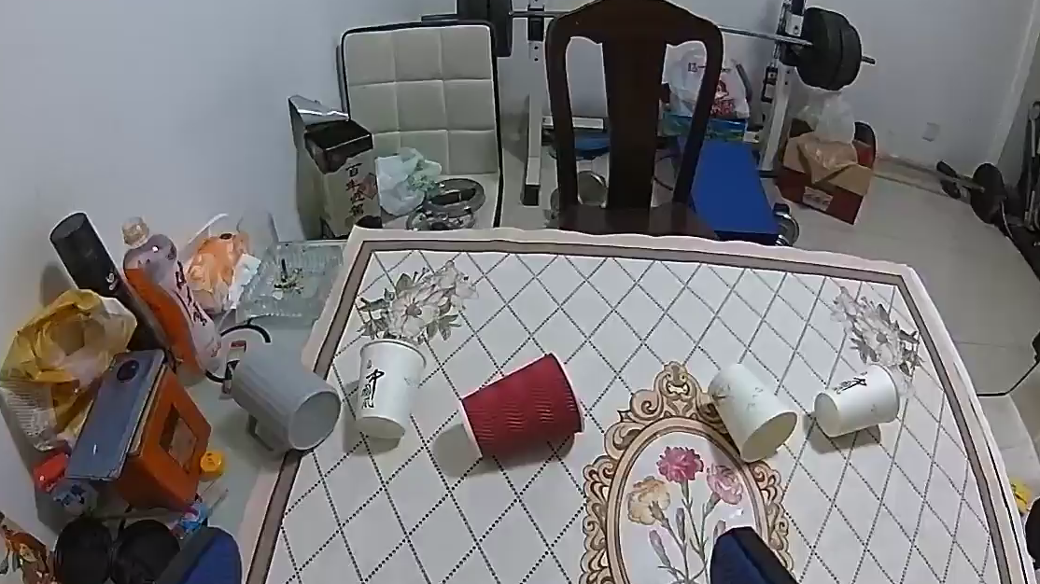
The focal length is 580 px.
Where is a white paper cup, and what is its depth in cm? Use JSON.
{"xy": [386, 388], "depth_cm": 57.8}
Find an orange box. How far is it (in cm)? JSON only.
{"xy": [159, 438], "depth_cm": 51.4}
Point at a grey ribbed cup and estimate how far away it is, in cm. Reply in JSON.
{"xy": [288, 401], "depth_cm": 55.2}
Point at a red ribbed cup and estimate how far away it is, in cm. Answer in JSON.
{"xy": [523, 416], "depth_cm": 53.8}
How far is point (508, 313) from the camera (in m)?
0.713
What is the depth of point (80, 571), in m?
0.496
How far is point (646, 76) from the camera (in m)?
1.163
